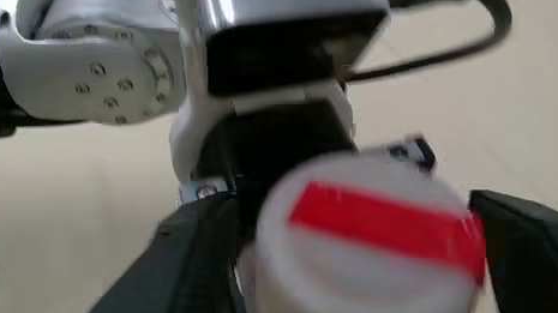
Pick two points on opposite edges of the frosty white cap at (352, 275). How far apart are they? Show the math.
True size ≈ 3.8 cm
Opposite edges: (257, 270), (480, 282)
Apparent size = √((480 - 257)² + (282 - 270)²) = 223 px
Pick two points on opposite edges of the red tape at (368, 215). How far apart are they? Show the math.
True size ≈ 3.4 cm
Opposite edges: (302, 195), (483, 251)
Apparent size = √((483 - 302)² + (251 - 195)²) = 189 px
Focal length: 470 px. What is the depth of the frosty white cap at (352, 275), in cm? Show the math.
Distance from the camera = focal length × true size / apparent size = 470 × 3.8 / 223 = 8.0 cm
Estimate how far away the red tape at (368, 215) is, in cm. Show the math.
Distance from the camera = focal length × true size / apparent size = 470 × 3.4 / 189 = 8.5 cm
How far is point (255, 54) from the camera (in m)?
0.104
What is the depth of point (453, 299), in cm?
7.7
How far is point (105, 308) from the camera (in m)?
0.065
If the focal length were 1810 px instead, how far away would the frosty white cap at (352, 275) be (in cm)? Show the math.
Distance from the camera = focal length × true size / apparent size = 1810 × 3.8 / 223 = 30.8 cm
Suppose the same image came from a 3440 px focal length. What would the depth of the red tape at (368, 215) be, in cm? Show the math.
Distance from the camera = focal length × true size / apparent size = 3440 × 3.4 / 189 = 61.9 cm
